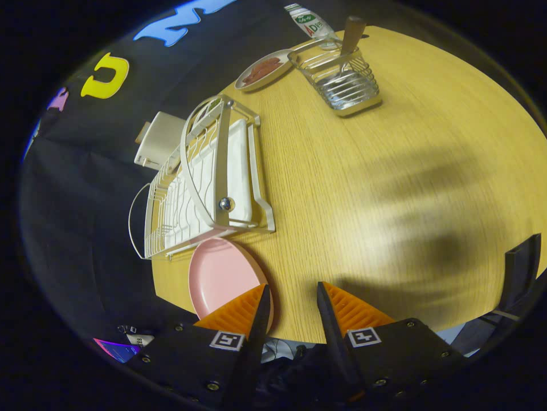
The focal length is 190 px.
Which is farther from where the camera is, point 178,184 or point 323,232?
point 178,184

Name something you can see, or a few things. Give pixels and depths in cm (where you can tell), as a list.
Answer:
- dish rack [208, 177]
- spoon [351, 34]
- table [407, 188]: 13.7 cm
- basket [342, 77]: 17.1 cm

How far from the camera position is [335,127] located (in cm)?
21.0

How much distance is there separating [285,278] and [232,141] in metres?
0.295

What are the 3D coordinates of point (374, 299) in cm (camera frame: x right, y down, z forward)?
(8.8, 9.6, 12.8)

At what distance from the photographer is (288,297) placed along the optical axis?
0.617ft

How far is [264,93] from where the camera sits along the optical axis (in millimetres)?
362

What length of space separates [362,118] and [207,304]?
0.406m

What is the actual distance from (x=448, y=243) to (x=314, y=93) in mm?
304

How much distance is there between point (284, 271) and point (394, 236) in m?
0.127

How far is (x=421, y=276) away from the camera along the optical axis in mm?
107

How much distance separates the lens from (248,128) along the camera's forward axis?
0.323m

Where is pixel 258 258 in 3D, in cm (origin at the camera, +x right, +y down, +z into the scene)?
(-2.0, 7.9, 23.6)

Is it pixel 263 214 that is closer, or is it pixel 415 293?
pixel 415 293

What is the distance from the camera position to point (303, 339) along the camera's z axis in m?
0.156

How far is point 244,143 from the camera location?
1.001ft

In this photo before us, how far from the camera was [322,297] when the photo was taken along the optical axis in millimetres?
112

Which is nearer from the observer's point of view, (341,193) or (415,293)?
(415,293)
